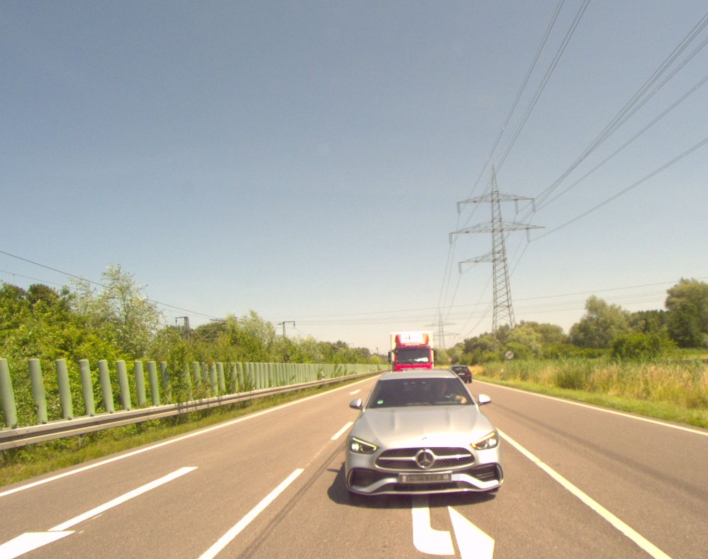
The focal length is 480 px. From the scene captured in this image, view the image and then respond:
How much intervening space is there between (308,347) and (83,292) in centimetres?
3098

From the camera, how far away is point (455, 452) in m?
4.72

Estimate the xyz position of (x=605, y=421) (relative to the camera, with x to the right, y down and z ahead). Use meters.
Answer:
(6.55, 3.59, 11.18)

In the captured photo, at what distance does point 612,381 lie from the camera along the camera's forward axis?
60.4 ft

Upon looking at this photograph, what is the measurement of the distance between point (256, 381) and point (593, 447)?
644 inches

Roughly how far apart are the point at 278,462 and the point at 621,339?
33.8 metres

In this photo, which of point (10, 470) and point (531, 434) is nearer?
point (10, 470)

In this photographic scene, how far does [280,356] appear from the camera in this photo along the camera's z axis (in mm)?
35488

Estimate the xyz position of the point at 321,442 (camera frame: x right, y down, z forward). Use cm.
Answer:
(-70, 361, 1028)

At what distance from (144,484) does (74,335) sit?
9516mm

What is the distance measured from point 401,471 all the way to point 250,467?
13.7ft

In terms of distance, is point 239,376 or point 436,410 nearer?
point 436,410

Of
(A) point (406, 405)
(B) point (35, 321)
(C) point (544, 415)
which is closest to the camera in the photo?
(A) point (406, 405)

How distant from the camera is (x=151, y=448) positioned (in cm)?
1103

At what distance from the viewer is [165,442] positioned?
39.0 feet

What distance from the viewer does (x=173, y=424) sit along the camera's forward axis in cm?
1412

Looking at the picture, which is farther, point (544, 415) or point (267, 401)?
point (267, 401)

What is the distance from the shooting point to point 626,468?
6.37 metres

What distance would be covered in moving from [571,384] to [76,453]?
20620 mm

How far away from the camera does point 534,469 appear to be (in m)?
6.56

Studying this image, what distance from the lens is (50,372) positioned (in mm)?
11340

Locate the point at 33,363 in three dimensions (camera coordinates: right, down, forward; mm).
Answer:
(-7193, 2003, 11720)

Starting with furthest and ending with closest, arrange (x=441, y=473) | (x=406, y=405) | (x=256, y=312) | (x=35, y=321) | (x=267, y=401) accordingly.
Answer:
(x=256, y=312)
(x=267, y=401)
(x=35, y=321)
(x=406, y=405)
(x=441, y=473)
